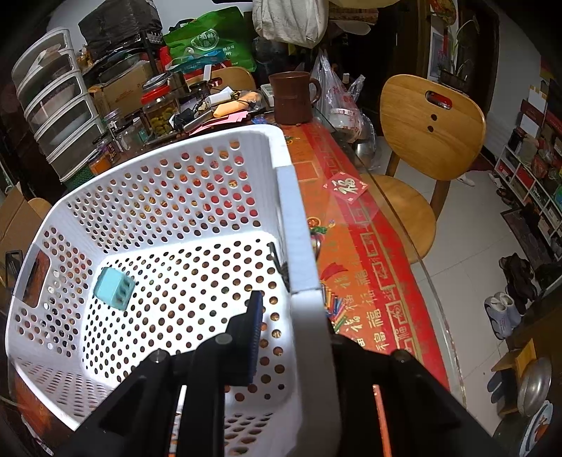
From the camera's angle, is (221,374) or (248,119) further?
(248,119)

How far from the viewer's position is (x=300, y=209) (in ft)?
0.311

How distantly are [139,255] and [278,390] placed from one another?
9.32 inches

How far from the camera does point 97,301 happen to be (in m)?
0.216

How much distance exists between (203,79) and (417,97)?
91.3 centimetres

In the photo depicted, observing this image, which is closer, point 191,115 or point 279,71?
point 191,115

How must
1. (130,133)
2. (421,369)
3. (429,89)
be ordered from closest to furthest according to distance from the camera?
(421,369) < (130,133) < (429,89)

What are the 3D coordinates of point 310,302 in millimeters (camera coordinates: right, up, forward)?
(11, -20, 69)

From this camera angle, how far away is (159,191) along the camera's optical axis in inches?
7.99

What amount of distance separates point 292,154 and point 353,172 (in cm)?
11.4

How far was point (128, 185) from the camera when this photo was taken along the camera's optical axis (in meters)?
0.185

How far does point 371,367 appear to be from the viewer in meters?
0.066

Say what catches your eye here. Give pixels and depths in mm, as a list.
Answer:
- white perforated plastic basket [302,246]: 82 mm

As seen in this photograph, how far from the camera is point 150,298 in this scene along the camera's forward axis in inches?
8.18

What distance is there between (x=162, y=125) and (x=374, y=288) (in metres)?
0.621

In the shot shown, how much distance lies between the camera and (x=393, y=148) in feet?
2.347

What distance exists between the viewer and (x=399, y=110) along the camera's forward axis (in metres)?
0.600

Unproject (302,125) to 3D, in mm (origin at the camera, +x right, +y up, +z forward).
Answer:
(56, 263, 434)
